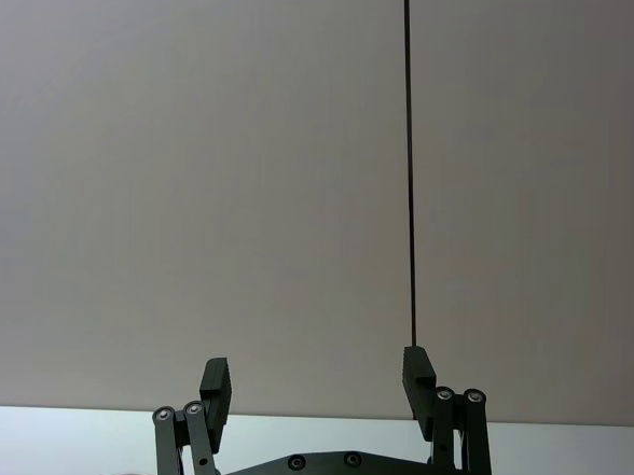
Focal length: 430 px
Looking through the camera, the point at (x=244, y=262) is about 450 millimeters away.
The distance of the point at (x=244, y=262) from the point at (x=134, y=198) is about 134 millimeters.
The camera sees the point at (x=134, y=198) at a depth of 444 millimeters.
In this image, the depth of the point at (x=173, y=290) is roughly 475 millimeters.
